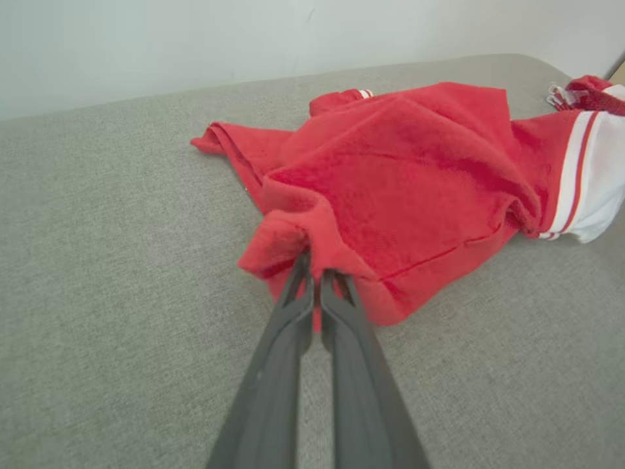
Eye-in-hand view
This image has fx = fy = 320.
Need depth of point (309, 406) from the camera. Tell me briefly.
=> Somewhere near 15.2 cm.
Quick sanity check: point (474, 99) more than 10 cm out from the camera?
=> Yes.
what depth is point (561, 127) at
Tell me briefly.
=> Somewhere near 23.5 cm.
